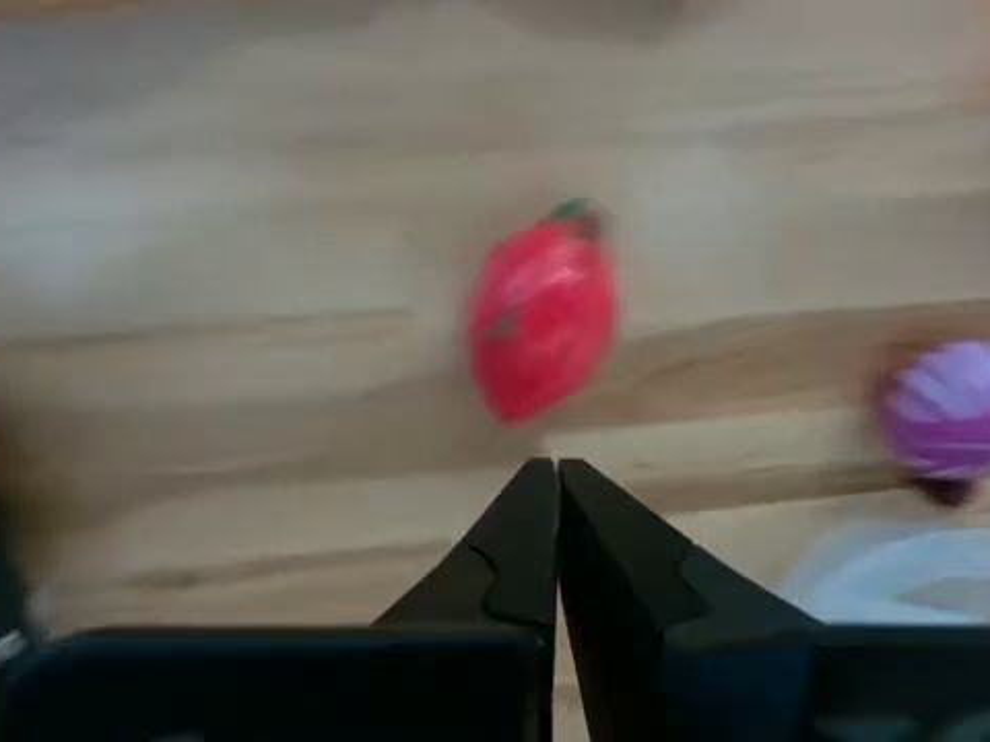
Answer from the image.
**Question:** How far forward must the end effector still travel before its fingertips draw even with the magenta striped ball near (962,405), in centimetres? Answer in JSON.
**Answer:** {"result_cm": 13.5}

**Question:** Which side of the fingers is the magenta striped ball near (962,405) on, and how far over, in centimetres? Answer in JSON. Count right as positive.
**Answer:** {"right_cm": 16.1}

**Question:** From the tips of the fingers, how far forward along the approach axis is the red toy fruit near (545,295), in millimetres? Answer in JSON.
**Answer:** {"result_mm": 105}

